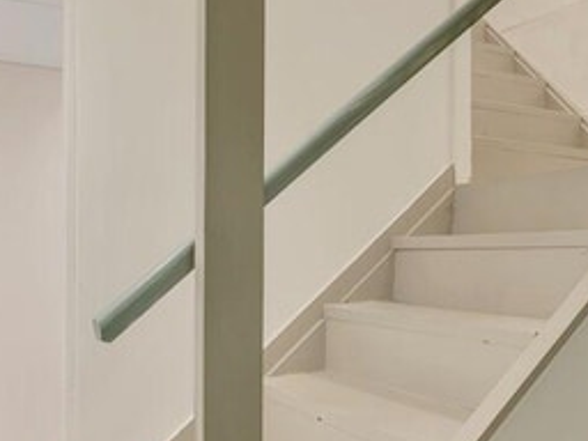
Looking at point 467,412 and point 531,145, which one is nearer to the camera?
point 467,412

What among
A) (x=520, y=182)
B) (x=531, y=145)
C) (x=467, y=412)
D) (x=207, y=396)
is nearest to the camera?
(x=207, y=396)

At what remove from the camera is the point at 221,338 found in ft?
3.35

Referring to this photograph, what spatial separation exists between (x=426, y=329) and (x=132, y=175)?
3.56 feet

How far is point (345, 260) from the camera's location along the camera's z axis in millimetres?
2512

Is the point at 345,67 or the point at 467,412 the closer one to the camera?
the point at 467,412

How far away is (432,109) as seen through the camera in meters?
2.63

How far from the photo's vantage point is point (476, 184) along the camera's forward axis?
2.54 metres

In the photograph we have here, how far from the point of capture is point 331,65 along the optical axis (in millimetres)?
2574

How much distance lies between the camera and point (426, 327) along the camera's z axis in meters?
1.86

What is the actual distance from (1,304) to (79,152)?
255 centimetres

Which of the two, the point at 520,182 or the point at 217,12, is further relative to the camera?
the point at 520,182

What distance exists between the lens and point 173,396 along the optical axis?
2387 millimetres

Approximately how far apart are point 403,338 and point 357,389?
0.21 metres

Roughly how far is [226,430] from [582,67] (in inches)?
115

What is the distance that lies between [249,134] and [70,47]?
5.43ft

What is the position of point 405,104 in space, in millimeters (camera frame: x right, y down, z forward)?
(402, -408, 2596)

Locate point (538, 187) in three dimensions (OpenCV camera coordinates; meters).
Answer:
(0.73, -0.10, 2.12)

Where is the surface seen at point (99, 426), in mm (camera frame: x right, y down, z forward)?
(-572, 629, 2356)

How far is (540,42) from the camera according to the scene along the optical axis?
3.61 m

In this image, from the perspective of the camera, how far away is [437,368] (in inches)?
72.4

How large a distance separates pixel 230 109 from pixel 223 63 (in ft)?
0.20

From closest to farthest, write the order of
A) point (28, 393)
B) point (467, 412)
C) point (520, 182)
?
point (467, 412)
point (520, 182)
point (28, 393)
